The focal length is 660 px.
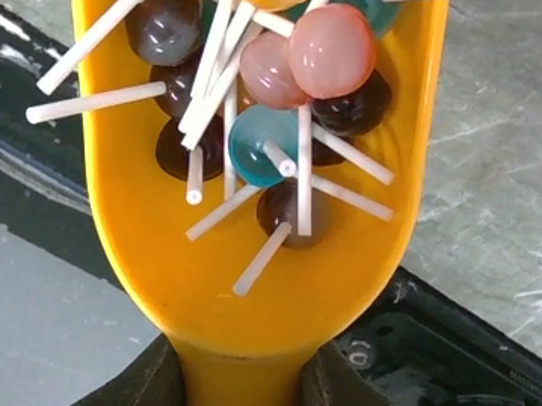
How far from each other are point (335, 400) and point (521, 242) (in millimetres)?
204

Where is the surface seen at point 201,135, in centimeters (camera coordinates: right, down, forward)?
(-1.3, -1.3, 12.4)

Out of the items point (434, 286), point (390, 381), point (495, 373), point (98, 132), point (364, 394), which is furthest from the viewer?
point (390, 381)

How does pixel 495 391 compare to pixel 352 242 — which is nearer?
pixel 352 242

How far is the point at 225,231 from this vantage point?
0.13 m

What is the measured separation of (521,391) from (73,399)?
30.2cm

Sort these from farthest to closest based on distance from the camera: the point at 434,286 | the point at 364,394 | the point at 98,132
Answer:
the point at 434,286 → the point at 98,132 → the point at 364,394

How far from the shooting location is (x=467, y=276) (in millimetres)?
296

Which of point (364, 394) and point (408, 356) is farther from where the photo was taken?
point (408, 356)

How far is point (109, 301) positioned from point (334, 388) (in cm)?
27.8

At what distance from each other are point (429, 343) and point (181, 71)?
24.6 centimetres

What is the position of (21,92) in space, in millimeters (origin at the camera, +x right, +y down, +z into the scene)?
(-99, -43, 264)

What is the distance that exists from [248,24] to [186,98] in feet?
0.06

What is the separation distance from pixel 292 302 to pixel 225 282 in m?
0.01

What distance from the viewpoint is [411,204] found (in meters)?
0.11

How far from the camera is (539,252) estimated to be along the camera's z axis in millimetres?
276

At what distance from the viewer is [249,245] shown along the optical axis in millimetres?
133

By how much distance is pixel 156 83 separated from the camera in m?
0.12

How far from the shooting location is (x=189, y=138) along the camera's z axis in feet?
0.40

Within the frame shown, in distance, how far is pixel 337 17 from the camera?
102mm

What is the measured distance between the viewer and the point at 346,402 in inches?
3.66

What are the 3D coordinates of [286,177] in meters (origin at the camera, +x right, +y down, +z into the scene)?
(0.003, -0.005, 0.124)

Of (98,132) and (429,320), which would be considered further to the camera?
(429,320)
